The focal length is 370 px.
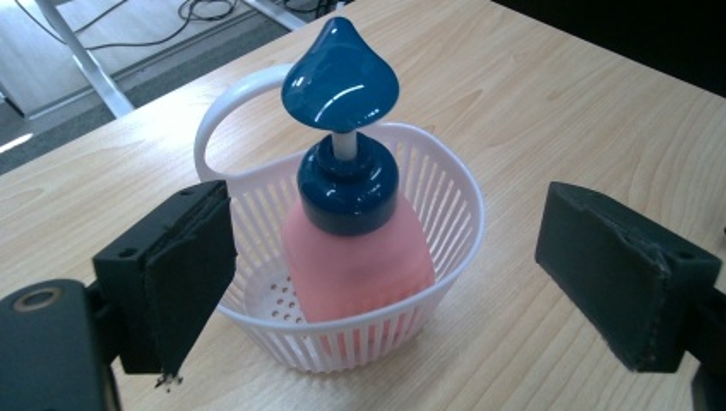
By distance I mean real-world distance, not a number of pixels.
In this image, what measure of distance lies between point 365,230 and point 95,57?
6.122 feet

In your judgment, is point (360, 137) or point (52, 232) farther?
point (52, 232)

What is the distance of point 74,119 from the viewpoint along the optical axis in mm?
1295

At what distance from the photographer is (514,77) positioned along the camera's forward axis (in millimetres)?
369

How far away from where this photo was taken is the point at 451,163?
187mm

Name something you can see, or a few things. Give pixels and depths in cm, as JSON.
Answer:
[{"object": "pink soap bottle", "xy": [355, 261], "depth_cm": 14.3}, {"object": "loop handle", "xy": [223, 112], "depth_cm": 15.0}, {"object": "small white slotted basket", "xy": [446, 201], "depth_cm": 19.8}]

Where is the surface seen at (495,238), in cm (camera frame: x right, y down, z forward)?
(9.5, 2.4, 26.6)

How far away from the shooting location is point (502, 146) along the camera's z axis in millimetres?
317

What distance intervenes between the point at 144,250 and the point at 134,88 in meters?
1.627

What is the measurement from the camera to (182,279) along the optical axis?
74mm

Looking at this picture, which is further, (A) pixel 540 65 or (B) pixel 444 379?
(A) pixel 540 65

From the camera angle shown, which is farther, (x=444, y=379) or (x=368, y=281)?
(x=444, y=379)

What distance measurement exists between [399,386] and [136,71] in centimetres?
166.5

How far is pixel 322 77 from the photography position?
10.2 cm

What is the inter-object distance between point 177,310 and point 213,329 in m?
0.181

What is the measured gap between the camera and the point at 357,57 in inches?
4.11

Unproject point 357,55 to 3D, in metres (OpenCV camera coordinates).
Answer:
(-0.002, -0.042, 0.105)

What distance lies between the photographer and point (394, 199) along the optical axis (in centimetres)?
13.6
